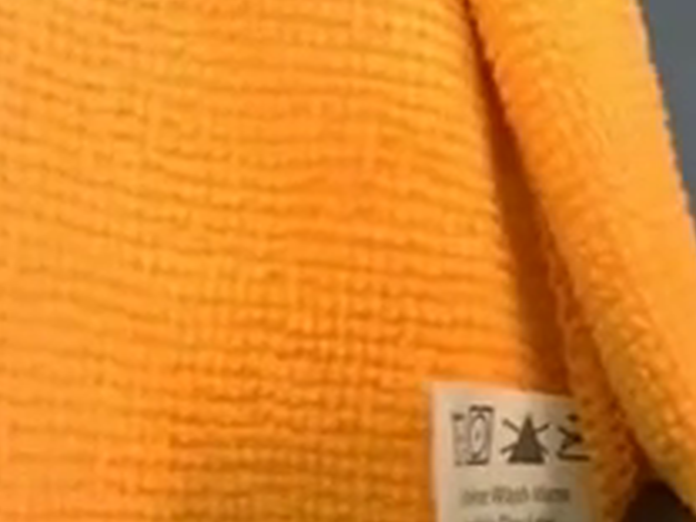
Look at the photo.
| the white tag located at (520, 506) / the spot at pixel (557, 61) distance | 43 millimetres |
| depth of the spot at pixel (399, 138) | 106 millimetres |
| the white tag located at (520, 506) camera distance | 102 millimetres |
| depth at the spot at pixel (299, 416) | 103 millimetres |
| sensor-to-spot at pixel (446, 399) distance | 103 millimetres |
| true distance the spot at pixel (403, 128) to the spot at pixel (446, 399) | 26 millimetres |
